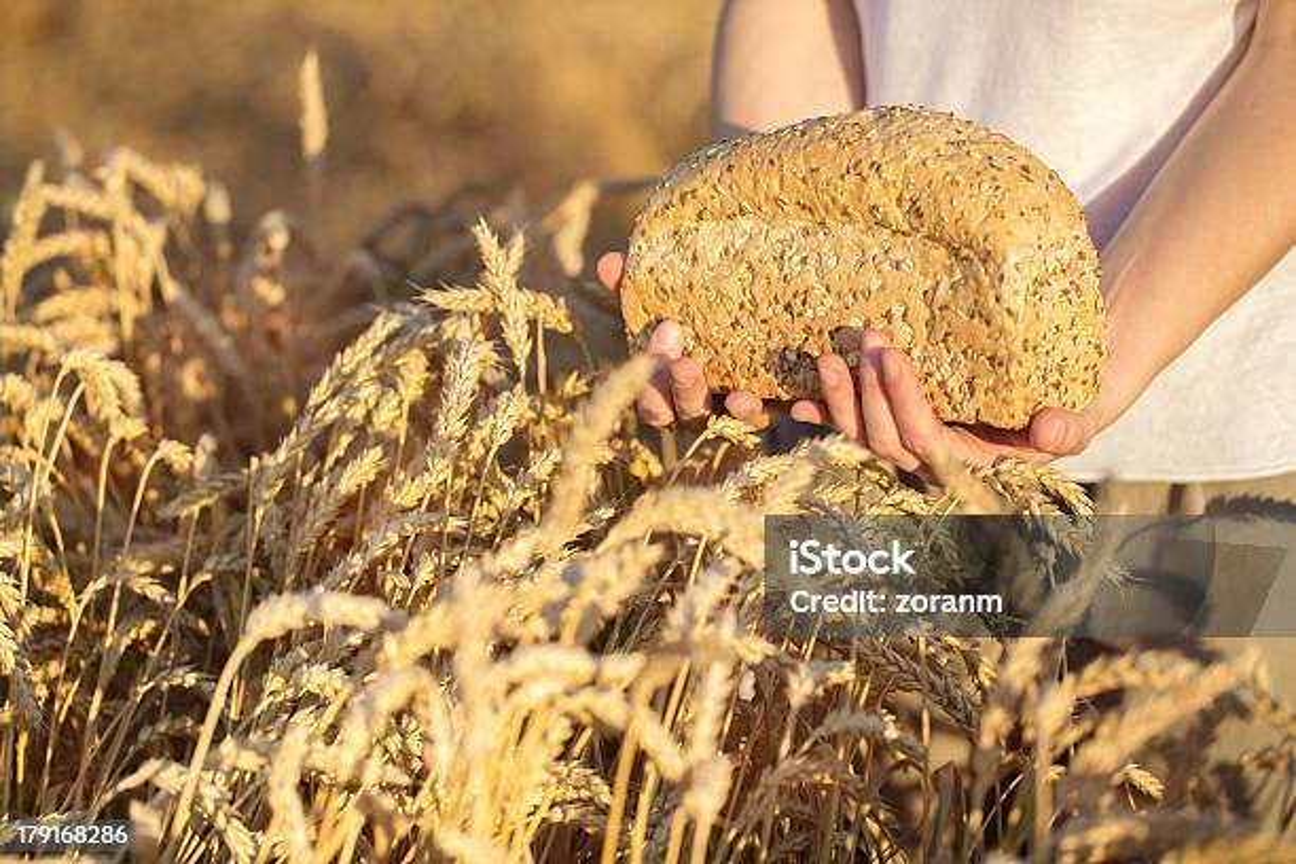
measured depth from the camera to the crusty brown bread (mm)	1099
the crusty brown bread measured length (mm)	230
